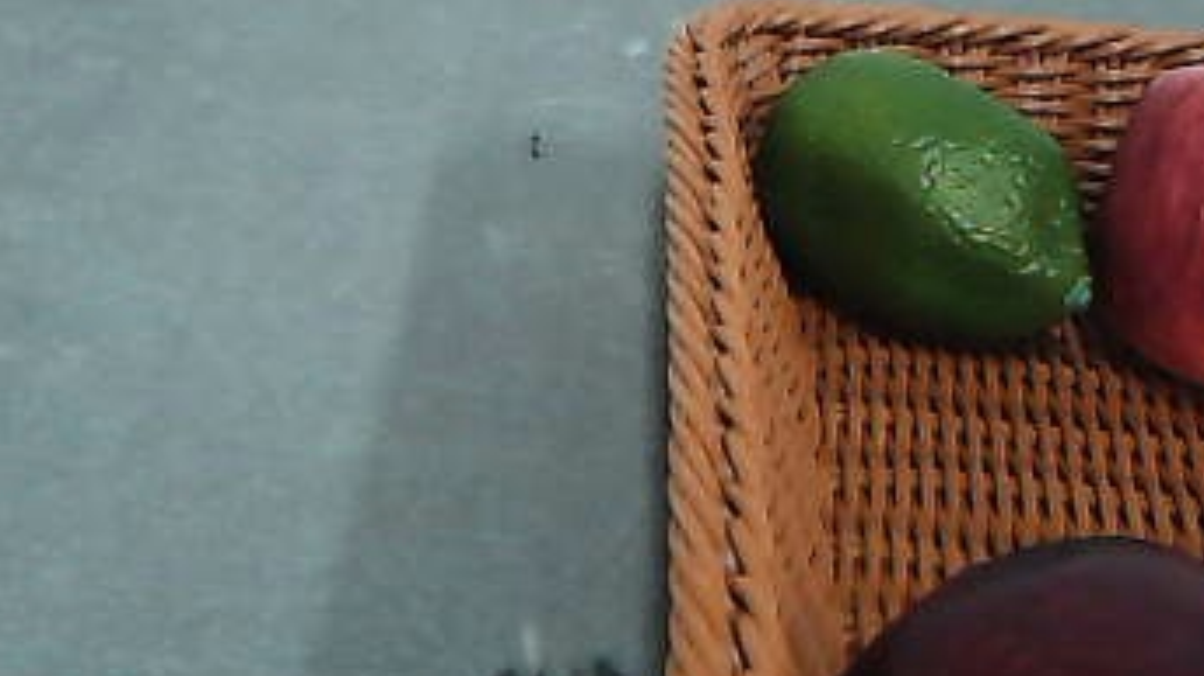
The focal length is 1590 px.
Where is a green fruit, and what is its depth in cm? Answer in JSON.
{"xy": [922, 208], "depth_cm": 34.6}
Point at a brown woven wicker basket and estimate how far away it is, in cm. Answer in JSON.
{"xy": [852, 464], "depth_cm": 33.2}
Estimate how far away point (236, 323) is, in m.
0.381
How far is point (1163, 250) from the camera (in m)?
0.340
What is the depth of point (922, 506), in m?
0.323
